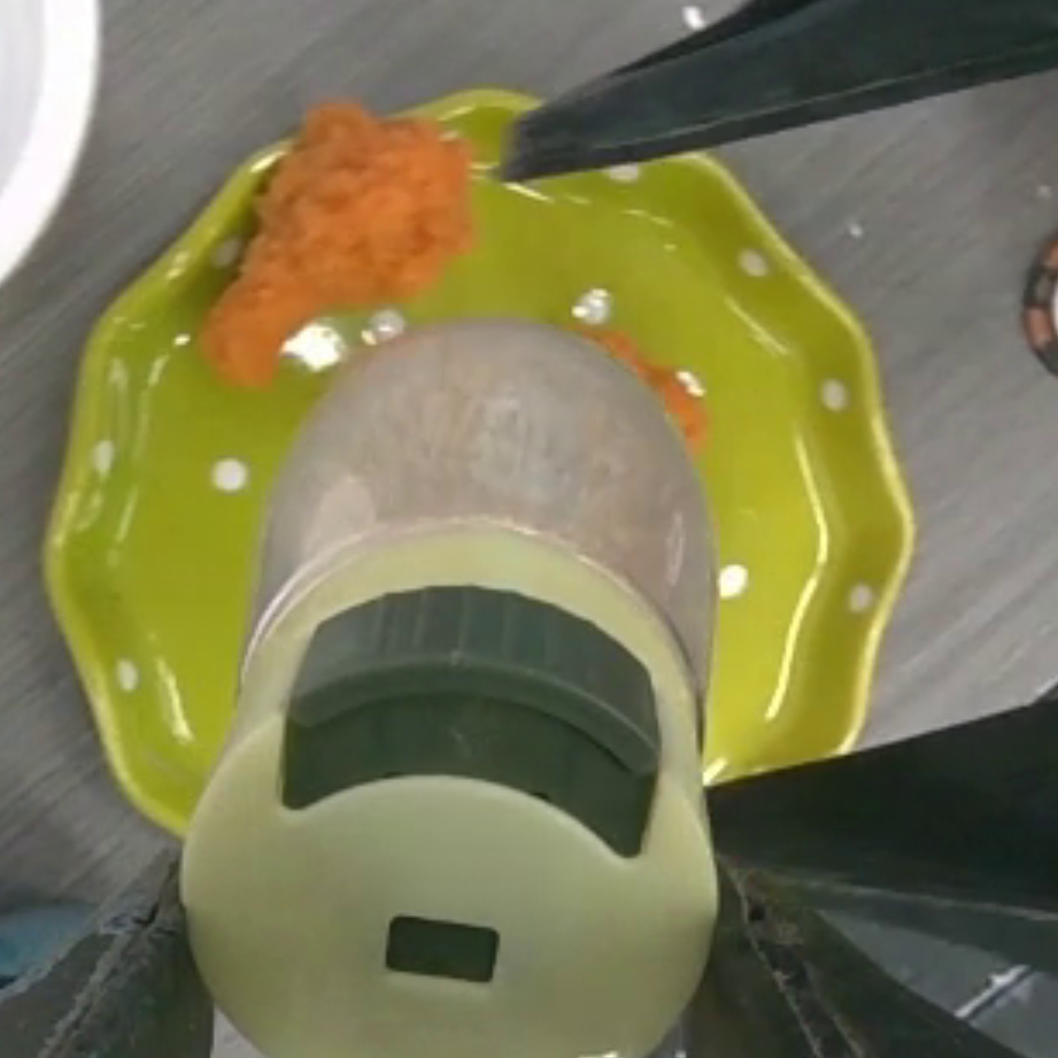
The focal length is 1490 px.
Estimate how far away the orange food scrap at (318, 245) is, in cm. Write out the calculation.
Physical span ~ 3.8 cm
Opposite edges: (256, 214), (416, 294)
Span in pixels = sqrt((416 - 256)**2 + (294 - 214)**2) = 179 px
Distance from the camera = focal length * physical span / span in pixels = 1490 * 3.8 / 179 = 31.6 cm
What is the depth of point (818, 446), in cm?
35.5
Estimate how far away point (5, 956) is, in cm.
29.2
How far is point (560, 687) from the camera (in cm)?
12.2
